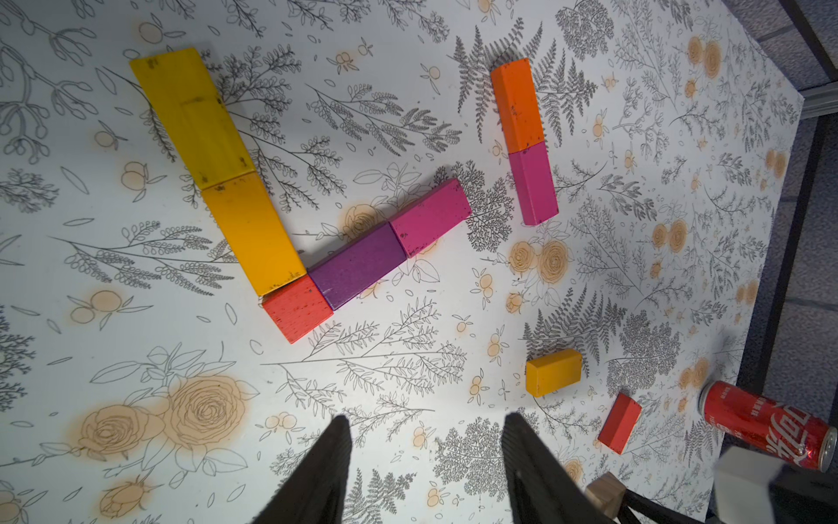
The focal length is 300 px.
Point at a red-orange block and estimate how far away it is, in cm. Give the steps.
Location: (296, 308)
Edge pixels: (283, 287), (312, 329)
Size in pixels = sqrt((312 - 283)^2 + (329 - 287)^2) = 51 px
Physical size: about 3.0 cm
Depth = focal length * physical size / size in pixels = 300 * 3.0 / 51 = 17.6 cm
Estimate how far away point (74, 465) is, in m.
0.15
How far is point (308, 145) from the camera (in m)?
0.18
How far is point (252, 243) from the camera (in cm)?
16.5
